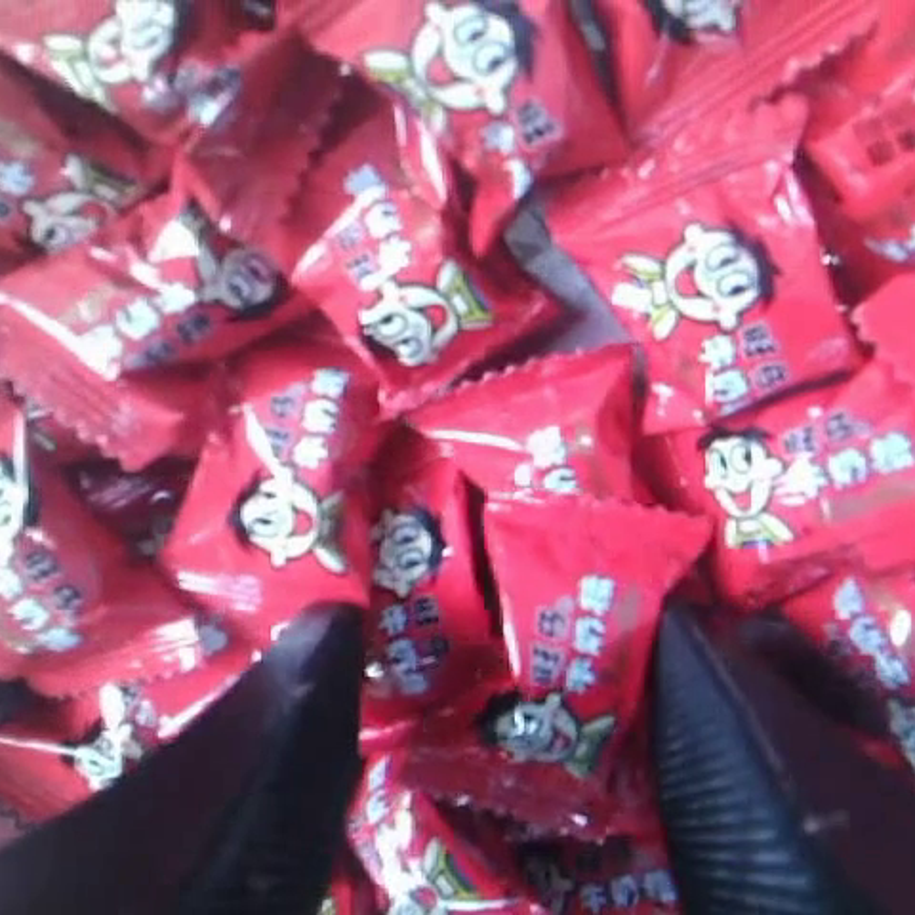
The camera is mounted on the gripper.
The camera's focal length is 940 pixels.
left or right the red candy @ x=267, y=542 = Left.
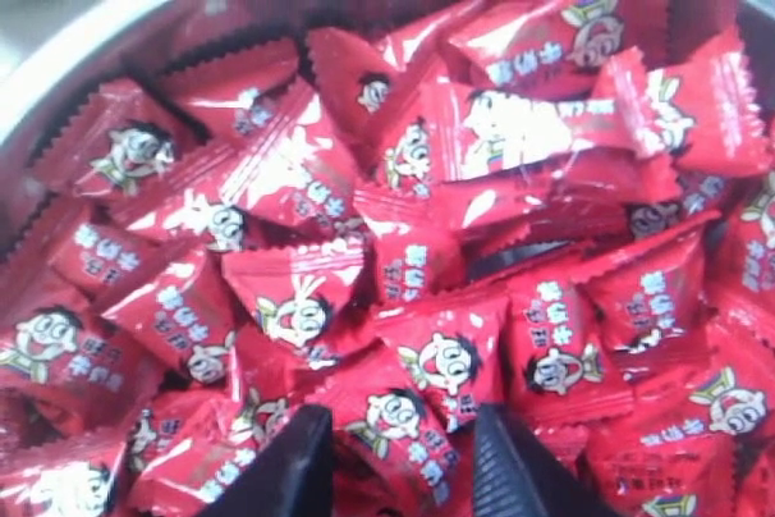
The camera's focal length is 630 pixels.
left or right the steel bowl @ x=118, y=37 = Left.
